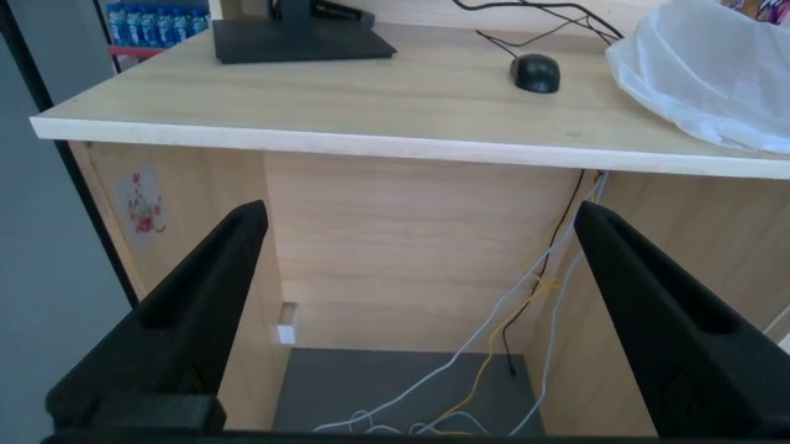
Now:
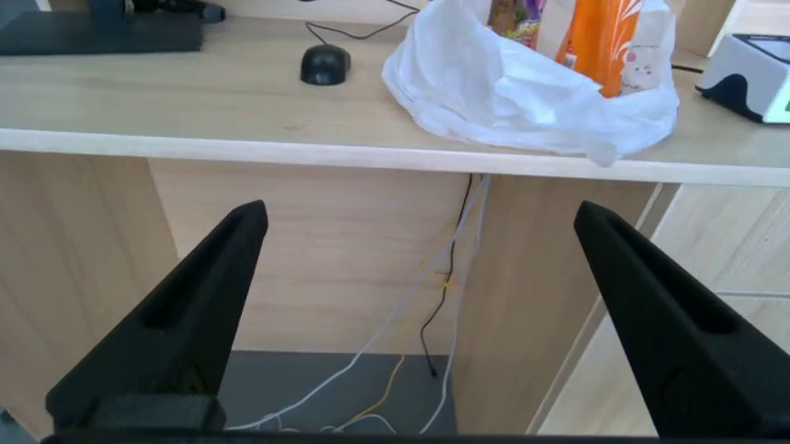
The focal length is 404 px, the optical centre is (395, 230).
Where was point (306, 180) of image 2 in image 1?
[418, 182]
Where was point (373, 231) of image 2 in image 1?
[474, 232]
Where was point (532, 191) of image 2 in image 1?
[675, 194]
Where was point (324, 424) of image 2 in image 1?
[413, 423]
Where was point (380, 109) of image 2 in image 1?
[628, 117]
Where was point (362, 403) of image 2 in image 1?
[447, 402]
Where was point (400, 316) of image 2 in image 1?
[484, 315]
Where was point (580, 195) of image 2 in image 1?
[762, 198]
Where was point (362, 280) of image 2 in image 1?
[453, 280]
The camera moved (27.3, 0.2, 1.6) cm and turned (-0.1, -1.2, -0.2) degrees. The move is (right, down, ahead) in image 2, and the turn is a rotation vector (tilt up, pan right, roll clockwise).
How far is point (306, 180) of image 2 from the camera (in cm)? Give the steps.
Match in image 1: (418, 182)
Lens distortion: small
Without the rotation = (418, 182) rotated by (0.1, 1.2, 0.2) degrees = (427, 181)
Shift in x = 427 - 306 = 121 px
Pixels from centre = 427 - 395 = 32 px
Depth = (focal length · move right - pixels from centre · move ahead) / shift = (404 · 27.3 - 32 · 1.6) / 121 = (11029.2 - 51.2) / 121 = 10978 / 121 = 90.7 cm
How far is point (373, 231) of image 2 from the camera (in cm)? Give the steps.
Match in image 1: (474, 232)
Lens distortion: small
Without the rotation = (474, 232) rotated by (0.1, 1.2, 0.2) degrees = (483, 232)
Shift in x = 483 - 373 = 110 px
Pixels from centre = 483 - 395 = 88 px
Depth = (focal length · move right - pixels from centre · move ahead) / shift = (404 · 27.3 - 88 · 1.6) / 110 = (11029.2 - 140.8) / 110 = 10888.4 / 110 = 99.0 cm
